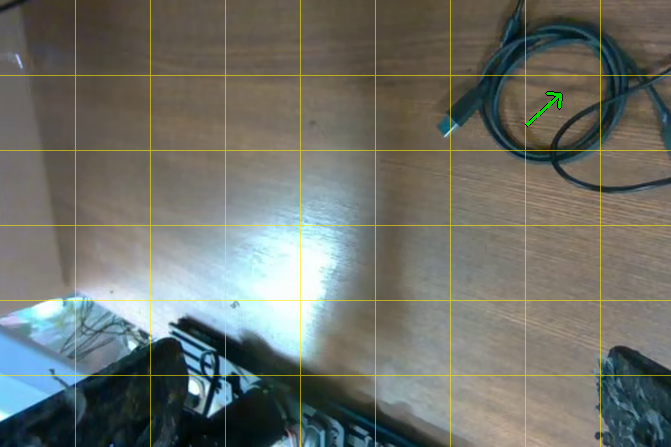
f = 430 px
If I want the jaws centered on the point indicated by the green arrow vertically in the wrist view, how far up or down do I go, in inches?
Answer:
Up by 0.8 in.
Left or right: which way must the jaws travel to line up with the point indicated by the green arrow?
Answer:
Right.
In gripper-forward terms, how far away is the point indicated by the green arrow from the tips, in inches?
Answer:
Approximately 8.6 in.
